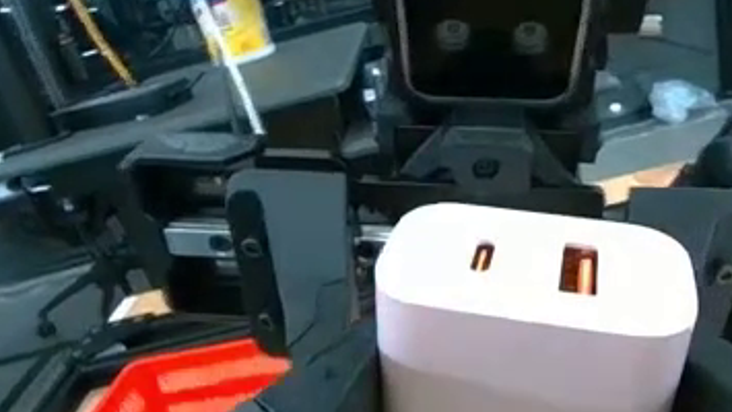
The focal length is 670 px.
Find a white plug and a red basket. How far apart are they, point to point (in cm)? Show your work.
White plug: at (541, 303), depth ≈ 8.4 cm
Red basket: at (174, 392), depth ≈ 46.5 cm
Difference in the image plane ≈ 22.2 cm
Depth difference = 46.5 - 8.4 = 38.1 cm
Total distance = √(difference in the image plane² + depth difference²) = √(22.2² + 38.1²) = 44.1 cm
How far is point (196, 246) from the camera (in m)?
0.182
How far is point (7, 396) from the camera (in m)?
2.303
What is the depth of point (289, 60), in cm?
105.8
